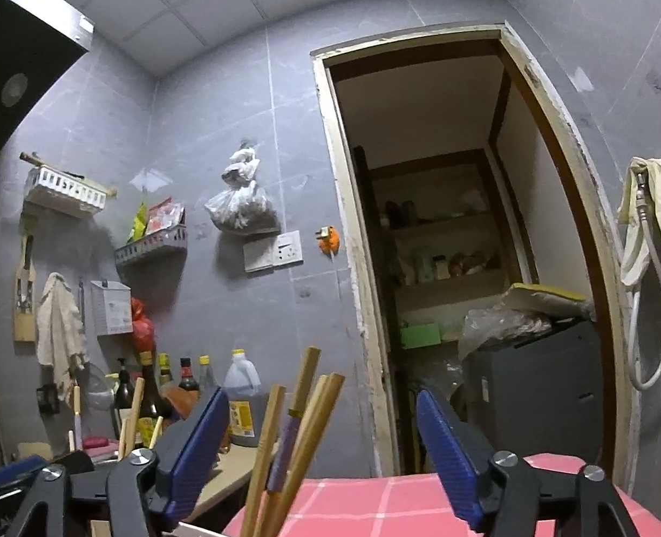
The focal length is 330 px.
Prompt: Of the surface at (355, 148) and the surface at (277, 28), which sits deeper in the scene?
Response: the surface at (355, 148)

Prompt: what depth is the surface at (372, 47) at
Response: 39.0 inches

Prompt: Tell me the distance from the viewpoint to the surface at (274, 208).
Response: 36.8 inches

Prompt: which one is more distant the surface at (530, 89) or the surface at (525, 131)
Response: the surface at (525, 131)

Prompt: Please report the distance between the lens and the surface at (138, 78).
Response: 45.2 inches

